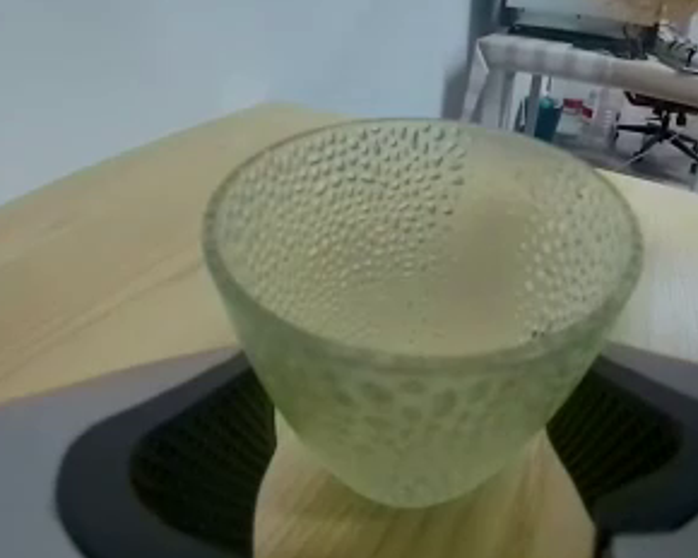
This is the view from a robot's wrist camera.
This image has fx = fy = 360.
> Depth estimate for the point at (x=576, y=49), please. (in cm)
60.4 cm.
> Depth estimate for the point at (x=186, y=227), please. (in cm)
23.3 cm.
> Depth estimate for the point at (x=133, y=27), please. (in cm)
27.0 cm.
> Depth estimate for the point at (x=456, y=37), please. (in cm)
74.7 cm.
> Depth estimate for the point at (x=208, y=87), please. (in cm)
36.6 cm.
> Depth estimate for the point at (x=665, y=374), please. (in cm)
7.4 cm.
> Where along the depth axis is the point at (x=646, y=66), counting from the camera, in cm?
52.3 cm.
